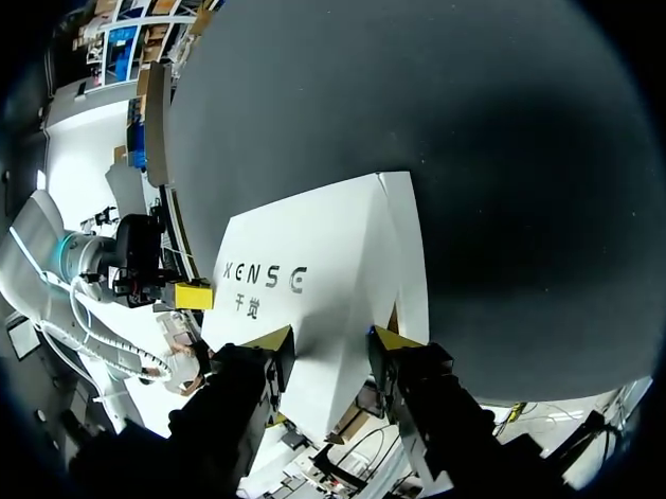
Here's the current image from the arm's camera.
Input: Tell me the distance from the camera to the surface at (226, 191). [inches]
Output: 12.6
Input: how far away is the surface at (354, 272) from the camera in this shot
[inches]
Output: 4.0
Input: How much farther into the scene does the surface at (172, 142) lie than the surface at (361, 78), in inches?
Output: 15.7
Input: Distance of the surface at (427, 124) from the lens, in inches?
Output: 4.7
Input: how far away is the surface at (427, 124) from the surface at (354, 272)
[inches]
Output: 4.2
